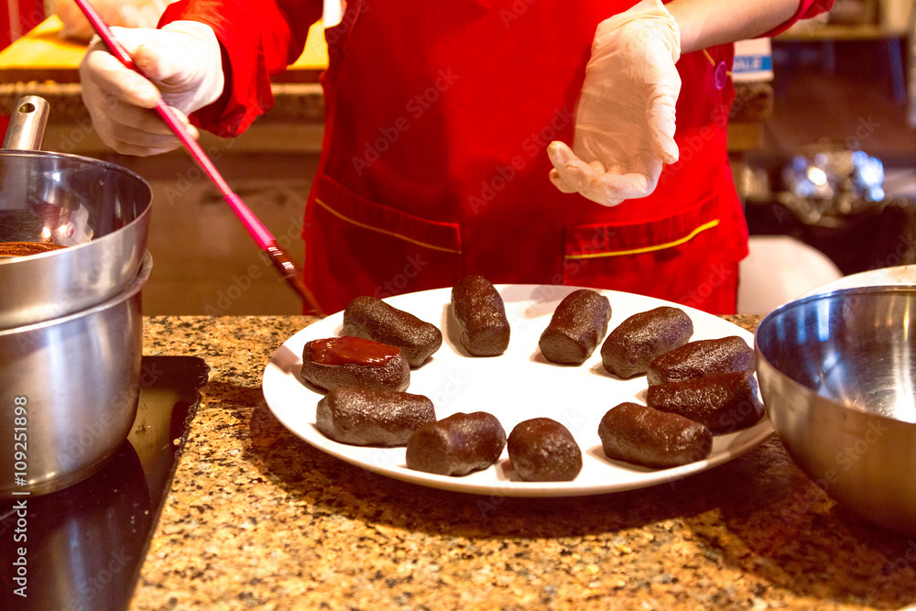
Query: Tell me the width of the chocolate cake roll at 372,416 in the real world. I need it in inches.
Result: 1.3 in
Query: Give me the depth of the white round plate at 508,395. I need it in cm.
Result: 83.2 cm
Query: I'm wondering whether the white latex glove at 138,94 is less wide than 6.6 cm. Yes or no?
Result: No
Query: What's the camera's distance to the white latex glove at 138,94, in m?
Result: 0.849 m
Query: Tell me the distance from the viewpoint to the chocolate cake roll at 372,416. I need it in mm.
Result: 761 mm
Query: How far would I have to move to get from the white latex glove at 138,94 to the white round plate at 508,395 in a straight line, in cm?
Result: 31.0 cm
